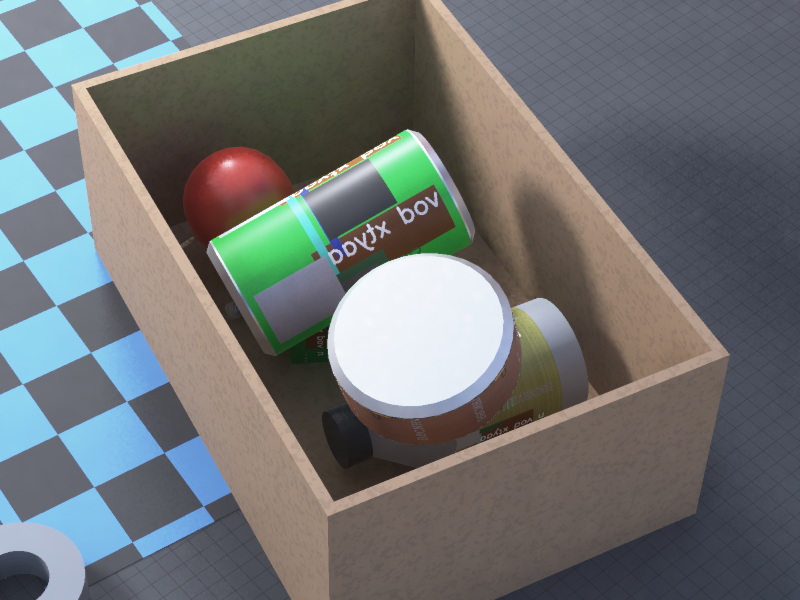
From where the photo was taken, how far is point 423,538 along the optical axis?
0.86 m

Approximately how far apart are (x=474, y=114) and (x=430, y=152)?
85mm

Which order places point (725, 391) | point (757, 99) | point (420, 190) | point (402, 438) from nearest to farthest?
1. point (402, 438)
2. point (420, 190)
3. point (725, 391)
4. point (757, 99)

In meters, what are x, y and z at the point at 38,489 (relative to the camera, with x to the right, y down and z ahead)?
(-0.179, 0.094, 0.972)

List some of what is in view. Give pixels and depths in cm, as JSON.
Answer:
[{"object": "can", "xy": [338, 238], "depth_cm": 95.3}]

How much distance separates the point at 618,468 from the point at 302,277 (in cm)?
17.9

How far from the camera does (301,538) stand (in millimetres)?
872

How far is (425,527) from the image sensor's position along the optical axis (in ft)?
2.82

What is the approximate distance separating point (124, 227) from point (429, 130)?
0.20 m

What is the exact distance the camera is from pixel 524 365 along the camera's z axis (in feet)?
3.13

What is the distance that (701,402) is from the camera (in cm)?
89.7

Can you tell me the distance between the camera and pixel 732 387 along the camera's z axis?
102.4 centimetres

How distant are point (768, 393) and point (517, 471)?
21.3 cm

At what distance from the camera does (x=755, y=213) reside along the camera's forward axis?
3.644ft

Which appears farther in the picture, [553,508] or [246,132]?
[246,132]

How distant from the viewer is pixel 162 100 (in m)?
1.02

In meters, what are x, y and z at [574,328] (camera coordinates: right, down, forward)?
(0.090, 0.015, 1.014)

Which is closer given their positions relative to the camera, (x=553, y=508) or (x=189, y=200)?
(x=553, y=508)
